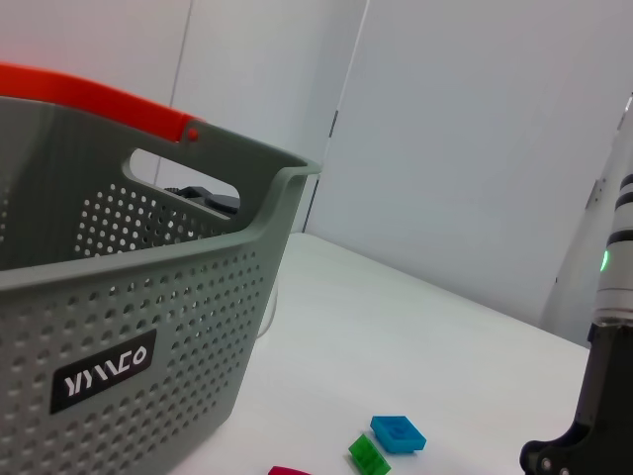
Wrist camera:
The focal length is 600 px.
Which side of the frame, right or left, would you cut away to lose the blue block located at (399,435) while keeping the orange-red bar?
Right
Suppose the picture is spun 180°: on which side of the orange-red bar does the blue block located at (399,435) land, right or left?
Left
